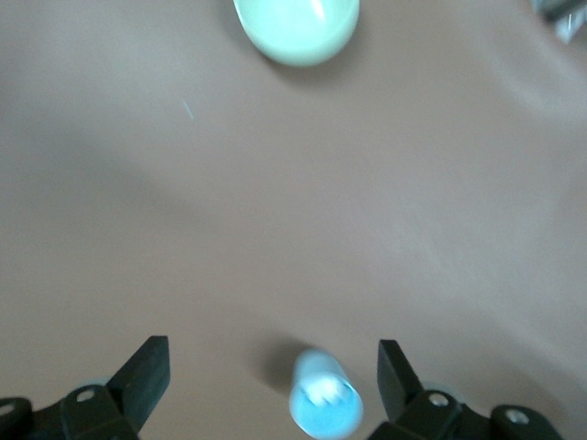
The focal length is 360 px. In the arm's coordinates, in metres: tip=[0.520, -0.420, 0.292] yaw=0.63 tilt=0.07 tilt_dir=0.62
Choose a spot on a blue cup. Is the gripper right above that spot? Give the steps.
Blue cup: at (325, 402)
Going straight down, the gripper lands at: (271, 251)
Offset right in the picture ≈ 0.061 m
Offset up in the picture ≈ -0.182 m
Picture right, in the arm's axes = (cos(yaw), sin(yaw)) = (cos(0.63), sin(0.63)) = (0.808, 0.589)
Picture up, in the arm's axes = (-sin(yaw), cos(yaw)) = (-0.589, 0.808)
Move = offset right · picture right + offset up · picture up = 0.061 · (0.808, 0.589) + (-0.182) · (-0.589, 0.808) = (0.156, -0.111) m
Target = tip + move = (0.520, -0.420) + (0.156, -0.111) = (0.676, -0.531) m
Length of the move = √(0.156² + (-0.111)²) = 0.191 m
Lined up (within 0.02 m)? 0.191 ≥ 0.02, so no
